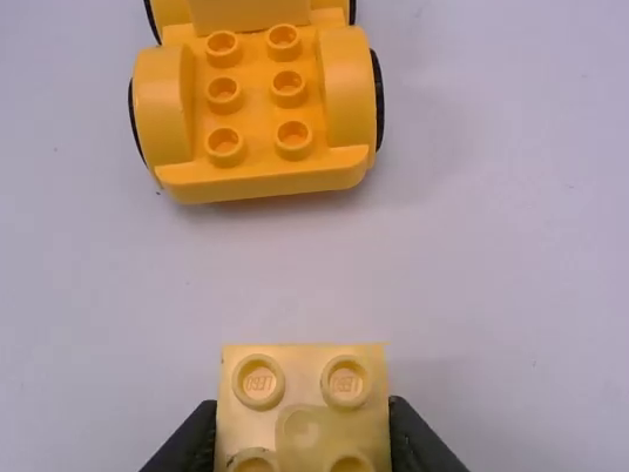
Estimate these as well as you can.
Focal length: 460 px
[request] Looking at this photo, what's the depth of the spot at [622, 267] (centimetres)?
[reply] I'd estimate 11.7cm.
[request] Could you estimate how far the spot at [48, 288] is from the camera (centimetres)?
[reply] 11.8cm, roughly.
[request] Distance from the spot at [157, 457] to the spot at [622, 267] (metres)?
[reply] 0.115m
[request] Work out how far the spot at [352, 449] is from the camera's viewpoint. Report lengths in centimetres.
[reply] It's 8.0cm away.
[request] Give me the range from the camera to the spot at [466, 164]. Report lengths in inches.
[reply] About 5.2in from the camera.
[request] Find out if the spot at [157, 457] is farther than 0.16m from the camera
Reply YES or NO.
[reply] NO
